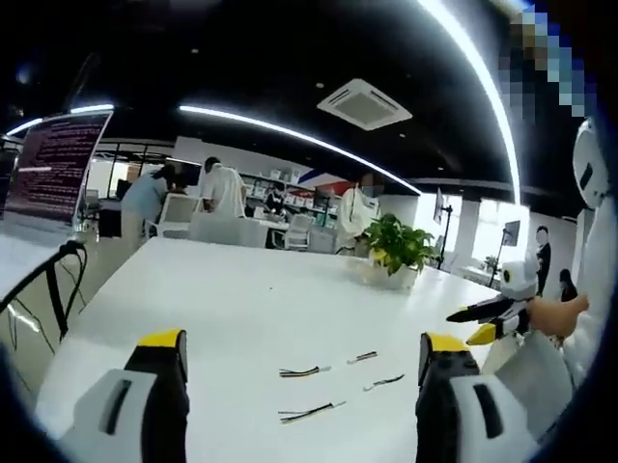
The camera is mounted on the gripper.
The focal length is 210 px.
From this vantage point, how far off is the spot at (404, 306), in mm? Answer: About 666 millimeters.
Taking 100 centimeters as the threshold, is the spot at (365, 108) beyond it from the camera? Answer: Yes.
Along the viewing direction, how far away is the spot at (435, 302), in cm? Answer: It's about 74 centimeters away.
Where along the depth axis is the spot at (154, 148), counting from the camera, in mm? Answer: 4057 millimeters or so.
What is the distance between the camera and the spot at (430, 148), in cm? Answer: 312 centimeters, roughly.
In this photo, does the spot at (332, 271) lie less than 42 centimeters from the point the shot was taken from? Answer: No.
